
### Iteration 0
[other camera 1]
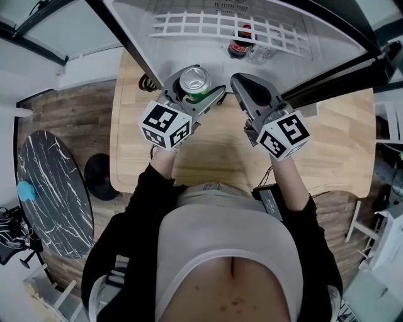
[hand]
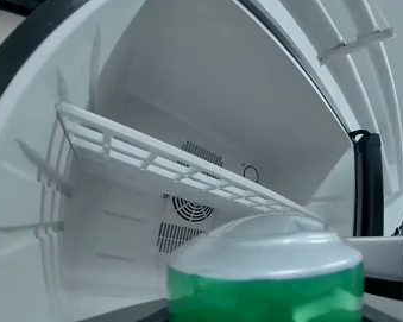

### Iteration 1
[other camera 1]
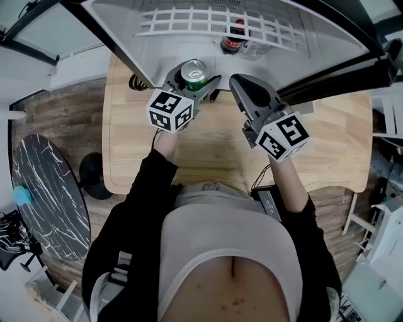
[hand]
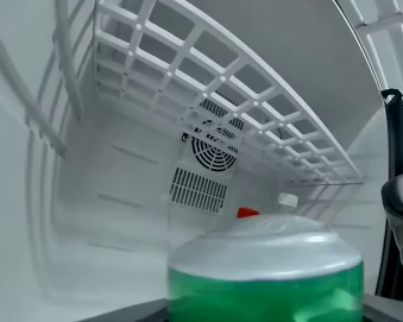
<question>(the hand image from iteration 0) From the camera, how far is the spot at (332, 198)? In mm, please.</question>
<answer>249</answer>
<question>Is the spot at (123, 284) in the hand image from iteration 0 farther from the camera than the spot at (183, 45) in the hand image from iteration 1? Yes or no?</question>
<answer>Yes</answer>
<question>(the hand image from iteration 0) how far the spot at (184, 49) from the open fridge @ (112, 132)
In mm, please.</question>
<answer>148</answer>
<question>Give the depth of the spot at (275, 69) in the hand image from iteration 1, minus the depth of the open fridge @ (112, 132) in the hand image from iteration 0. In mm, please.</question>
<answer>148</answer>
